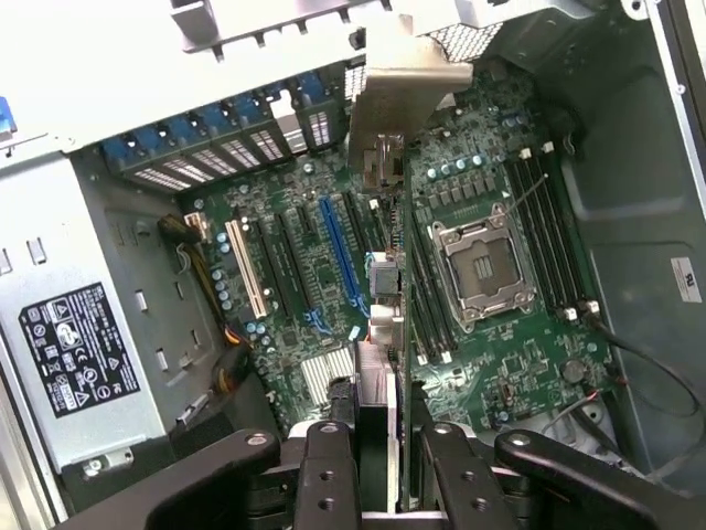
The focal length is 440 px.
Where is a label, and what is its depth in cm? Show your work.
Position in the image: (77, 348)
Endpoints: (57, 295), (98, 405)
Span in the image = √((98 - 57)² + (405 - 295)²) = 117 px
True span ≈ 6.5 cm
Depth = focal length · true span / span in the image = 440 · 6.5 / 117 = 24.4 cm
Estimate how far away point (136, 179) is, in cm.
29.7
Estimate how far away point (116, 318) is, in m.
0.24
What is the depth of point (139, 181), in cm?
30.4
